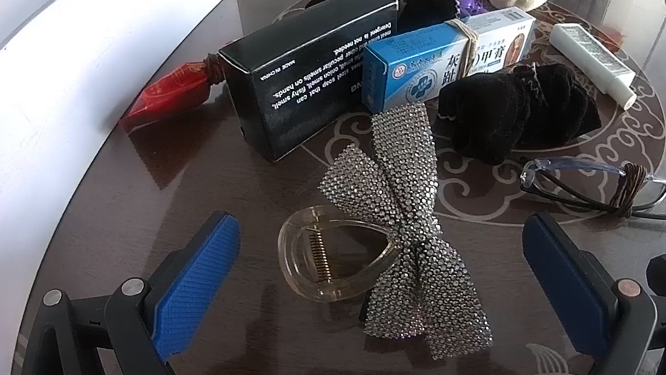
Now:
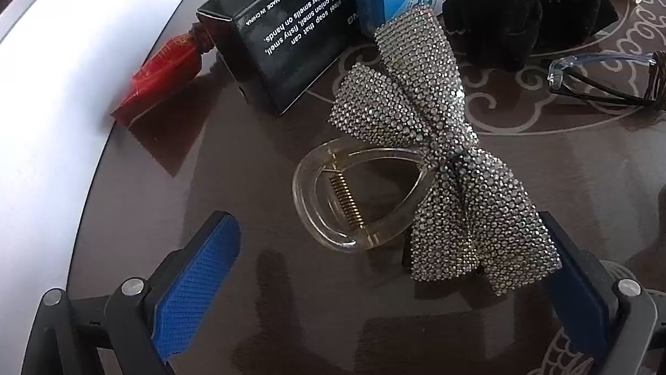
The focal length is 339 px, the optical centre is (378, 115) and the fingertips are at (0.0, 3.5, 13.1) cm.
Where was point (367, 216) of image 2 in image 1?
[335, 271]
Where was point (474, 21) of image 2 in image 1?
[466, 115]
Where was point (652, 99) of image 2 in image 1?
[616, 207]
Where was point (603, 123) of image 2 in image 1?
[566, 223]
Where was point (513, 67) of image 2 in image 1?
[492, 162]
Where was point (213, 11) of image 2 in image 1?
[233, 57]
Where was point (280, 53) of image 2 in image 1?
[285, 109]
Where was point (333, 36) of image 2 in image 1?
[335, 101]
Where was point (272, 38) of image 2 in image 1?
[280, 95]
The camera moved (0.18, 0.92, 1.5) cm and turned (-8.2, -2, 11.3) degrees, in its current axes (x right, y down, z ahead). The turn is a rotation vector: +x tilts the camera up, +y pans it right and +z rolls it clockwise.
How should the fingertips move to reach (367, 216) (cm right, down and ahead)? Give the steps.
Same point in image 1: (335, 271)
Lens distortion: too large to triangulate
Depth ~ 12.0 cm
Right of the camera = (x - centre x) * depth / focal length = (367 - 378) * 12.0 / 339 = -0.4 cm
Down from the camera = (y - centre y) * depth / focal length = (216 - 115) * 12.0 / 339 = 3.6 cm
From the fingertips = (right, down, depth) - fingertips = (-0.4, 3.6, 12.0) - (0.0, 3.5, 13.1) = (-0.4, 0.1, -1.1) cm
Between the fingers? yes
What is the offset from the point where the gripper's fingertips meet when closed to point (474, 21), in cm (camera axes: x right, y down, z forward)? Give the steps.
Same point in image 1: (466, 115)
Lens distortion: too large to triangulate
Depth ~ 13.6 cm
Right of the camera ~ 4.1 cm
Down from the camera ~ -4.0 cm
From the fingertips = (right, down, depth) - fingertips = (4.1, -4.0, 13.6) - (0.0, 3.5, 13.1) = (4.1, -7.5, 0.5) cm
Between the fingers? no
